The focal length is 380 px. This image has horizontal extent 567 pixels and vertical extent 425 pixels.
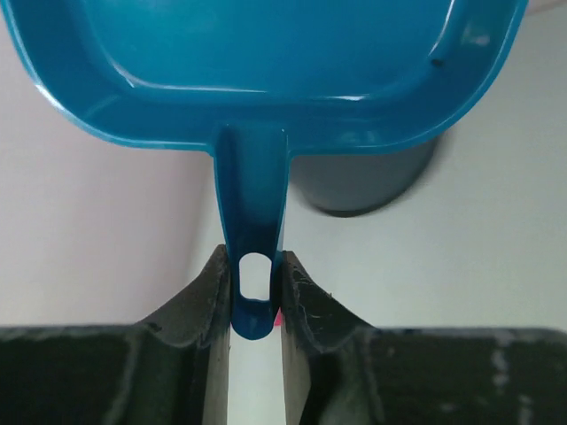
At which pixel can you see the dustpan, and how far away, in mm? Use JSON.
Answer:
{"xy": [260, 62], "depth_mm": 108}

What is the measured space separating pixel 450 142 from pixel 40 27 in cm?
45.0

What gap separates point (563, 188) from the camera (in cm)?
38.2

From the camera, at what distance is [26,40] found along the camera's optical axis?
0.086m

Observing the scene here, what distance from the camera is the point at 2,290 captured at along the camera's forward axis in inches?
18.38

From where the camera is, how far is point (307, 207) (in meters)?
0.531

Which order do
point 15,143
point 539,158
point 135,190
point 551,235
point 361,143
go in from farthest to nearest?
point 135,190, point 15,143, point 539,158, point 551,235, point 361,143

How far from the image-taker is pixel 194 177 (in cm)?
69.1

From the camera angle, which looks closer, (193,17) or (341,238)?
(193,17)

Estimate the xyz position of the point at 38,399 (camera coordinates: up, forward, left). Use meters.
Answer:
(-0.015, 0.030, 0.020)

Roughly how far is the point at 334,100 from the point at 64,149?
1.827ft

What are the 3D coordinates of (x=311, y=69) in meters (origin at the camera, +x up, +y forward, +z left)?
(0.041, 0.109, -0.008)

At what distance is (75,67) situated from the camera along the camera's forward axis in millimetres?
99

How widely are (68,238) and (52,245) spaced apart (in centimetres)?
2.5

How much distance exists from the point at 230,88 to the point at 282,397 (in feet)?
1.413

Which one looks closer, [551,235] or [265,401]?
[551,235]

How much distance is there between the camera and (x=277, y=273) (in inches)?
4.76

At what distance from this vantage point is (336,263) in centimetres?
48.0
